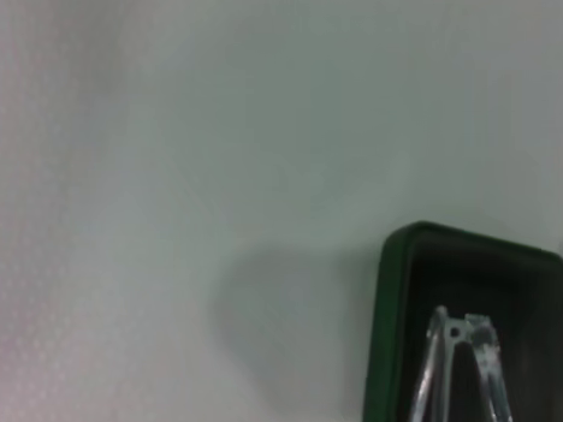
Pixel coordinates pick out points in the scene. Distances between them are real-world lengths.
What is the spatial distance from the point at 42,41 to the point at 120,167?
38mm

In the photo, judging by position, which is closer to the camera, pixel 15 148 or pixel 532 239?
pixel 15 148

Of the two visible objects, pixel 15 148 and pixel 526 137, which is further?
pixel 526 137

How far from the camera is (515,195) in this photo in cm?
24.3

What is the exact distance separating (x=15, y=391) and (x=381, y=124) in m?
0.128

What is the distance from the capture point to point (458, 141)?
9.37 inches

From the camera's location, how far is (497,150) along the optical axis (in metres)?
0.243

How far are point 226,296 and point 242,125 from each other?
0.049m

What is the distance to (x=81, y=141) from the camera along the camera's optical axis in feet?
0.633

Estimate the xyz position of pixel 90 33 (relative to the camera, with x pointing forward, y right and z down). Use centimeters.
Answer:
(19.9, -5.1, -4.8)

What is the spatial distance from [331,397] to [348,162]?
0.069m

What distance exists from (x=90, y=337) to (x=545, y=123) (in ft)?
0.550

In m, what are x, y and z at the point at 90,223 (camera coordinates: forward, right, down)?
(0.190, -0.049, 0.003)

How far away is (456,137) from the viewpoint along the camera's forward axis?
0.780 ft

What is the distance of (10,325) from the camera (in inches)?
7.07

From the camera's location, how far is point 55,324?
183mm

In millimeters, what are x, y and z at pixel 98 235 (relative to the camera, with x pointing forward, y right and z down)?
(190, -47, 6)

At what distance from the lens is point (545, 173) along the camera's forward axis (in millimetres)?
249

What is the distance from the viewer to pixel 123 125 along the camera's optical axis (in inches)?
7.78

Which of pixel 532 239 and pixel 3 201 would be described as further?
pixel 532 239

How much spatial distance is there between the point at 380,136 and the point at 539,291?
0.071 m
